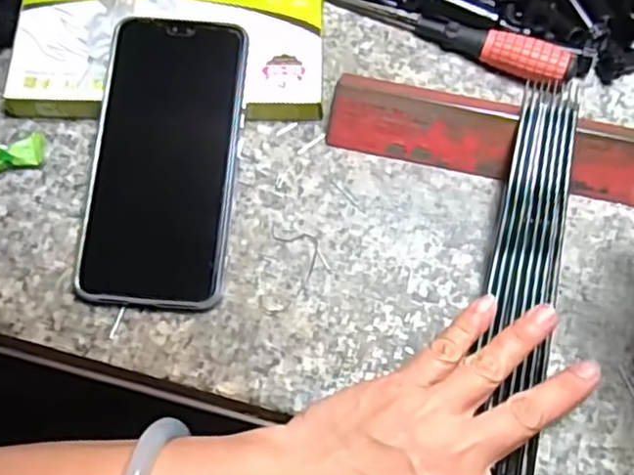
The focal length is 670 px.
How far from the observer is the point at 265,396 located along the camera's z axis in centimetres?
33.3

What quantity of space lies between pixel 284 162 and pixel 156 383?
0.138 meters

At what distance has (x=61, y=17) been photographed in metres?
0.399

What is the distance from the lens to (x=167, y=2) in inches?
15.32

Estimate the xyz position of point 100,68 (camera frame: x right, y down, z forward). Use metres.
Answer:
(-0.123, -0.096, 0.383)

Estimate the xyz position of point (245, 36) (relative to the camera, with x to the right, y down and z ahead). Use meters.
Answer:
(-0.040, -0.112, 0.372)

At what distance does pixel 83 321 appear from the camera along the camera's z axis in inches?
13.70

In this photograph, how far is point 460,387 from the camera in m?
0.306

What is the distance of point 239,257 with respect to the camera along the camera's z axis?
1.183 feet

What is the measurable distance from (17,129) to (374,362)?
244 millimetres

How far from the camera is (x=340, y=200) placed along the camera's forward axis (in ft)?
1.223

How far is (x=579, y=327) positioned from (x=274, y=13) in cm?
24.6

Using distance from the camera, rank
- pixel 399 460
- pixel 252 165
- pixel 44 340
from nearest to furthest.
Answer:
pixel 399 460 → pixel 44 340 → pixel 252 165

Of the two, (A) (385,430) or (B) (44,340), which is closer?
(A) (385,430)

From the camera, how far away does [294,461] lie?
0.291 m

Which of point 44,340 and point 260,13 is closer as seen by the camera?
point 44,340

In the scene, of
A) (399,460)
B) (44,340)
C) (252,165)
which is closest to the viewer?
(399,460)

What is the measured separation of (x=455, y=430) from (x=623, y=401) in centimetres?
9.8

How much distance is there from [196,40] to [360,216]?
13.5 cm

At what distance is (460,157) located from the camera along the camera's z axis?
375 millimetres

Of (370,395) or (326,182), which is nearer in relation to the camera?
(370,395)

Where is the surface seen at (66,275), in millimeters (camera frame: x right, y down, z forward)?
(-132, 20, 359)

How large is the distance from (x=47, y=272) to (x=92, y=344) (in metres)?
0.049
